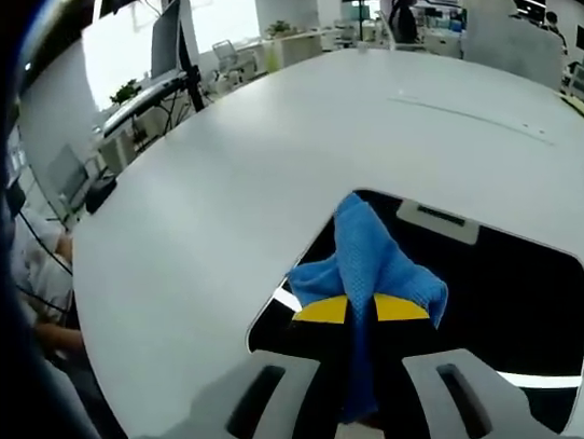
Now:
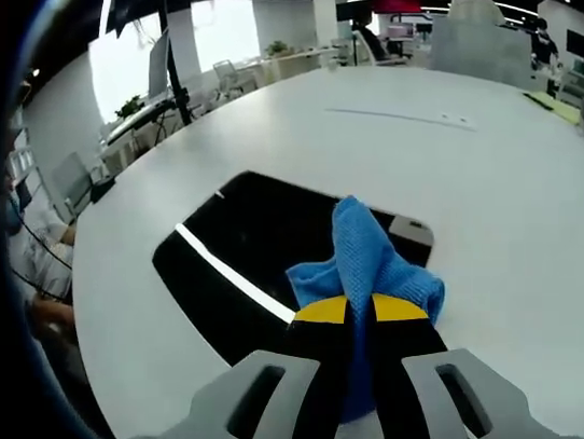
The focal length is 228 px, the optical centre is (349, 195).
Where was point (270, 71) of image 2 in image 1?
[273, 52]
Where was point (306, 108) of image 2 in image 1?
[373, 96]
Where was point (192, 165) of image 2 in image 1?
[241, 167]
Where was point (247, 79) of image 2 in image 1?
[247, 59]
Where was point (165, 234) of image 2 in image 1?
[248, 298]
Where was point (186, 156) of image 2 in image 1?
[224, 152]
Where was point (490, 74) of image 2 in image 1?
[523, 72]
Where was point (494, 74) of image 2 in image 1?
[526, 72]
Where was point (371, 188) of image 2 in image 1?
[521, 217]
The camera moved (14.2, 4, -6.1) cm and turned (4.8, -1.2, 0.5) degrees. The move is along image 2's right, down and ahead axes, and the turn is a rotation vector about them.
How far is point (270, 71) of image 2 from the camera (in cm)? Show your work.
In image 1: (273, 52)
Lens distortion: too large to triangulate
Depth by eye: about 331.8 cm
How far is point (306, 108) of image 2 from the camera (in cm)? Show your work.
In image 1: (373, 96)
Lens distortion: too large to triangulate
Depth by eye: about 45.4 cm
